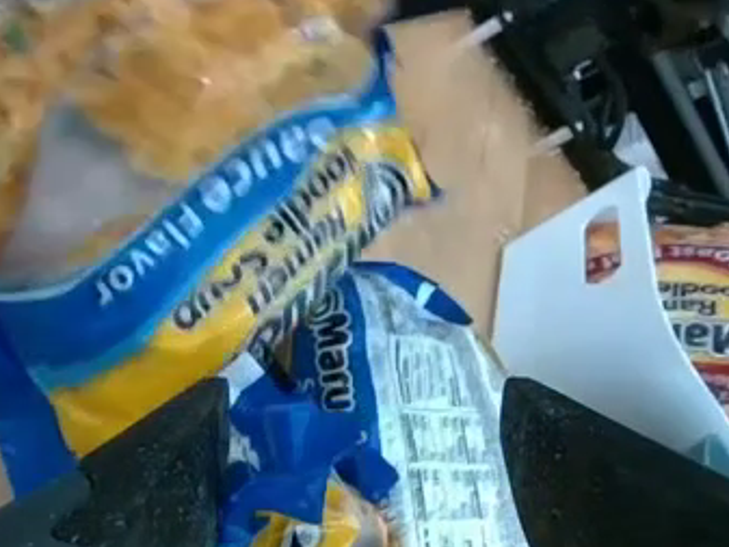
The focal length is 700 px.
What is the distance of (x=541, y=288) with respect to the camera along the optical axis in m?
0.352

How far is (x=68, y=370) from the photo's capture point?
0.384 feet

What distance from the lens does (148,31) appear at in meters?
0.113

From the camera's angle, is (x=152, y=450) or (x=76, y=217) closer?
(x=152, y=450)

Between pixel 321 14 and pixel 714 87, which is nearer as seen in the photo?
pixel 321 14

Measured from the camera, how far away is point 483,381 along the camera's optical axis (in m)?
0.227

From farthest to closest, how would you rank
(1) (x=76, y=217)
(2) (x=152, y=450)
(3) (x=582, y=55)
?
1. (3) (x=582, y=55)
2. (1) (x=76, y=217)
3. (2) (x=152, y=450)

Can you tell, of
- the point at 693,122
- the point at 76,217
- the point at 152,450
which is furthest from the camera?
the point at 693,122

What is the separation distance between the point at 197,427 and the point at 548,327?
26.5 cm

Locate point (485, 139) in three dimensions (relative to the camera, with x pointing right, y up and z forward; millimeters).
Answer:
(78, 88, 473)

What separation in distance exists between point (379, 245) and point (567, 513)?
0.737ft

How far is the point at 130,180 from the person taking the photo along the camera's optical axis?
4.49 inches

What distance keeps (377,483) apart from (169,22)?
0.374 ft

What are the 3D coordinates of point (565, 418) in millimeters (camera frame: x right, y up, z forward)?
(25, -18, 90)

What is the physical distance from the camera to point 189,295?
0.120 metres

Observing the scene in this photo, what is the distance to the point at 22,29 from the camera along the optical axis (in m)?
0.105

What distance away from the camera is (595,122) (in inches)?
23.78

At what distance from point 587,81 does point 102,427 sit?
1.819 ft

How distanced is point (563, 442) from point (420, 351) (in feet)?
0.404

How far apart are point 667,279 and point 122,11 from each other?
27.2cm

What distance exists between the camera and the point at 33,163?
0.108 metres

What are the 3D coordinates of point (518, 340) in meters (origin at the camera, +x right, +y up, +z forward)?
(0.071, -0.032, 0.338)

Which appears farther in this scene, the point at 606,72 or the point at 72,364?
the point at 606,72
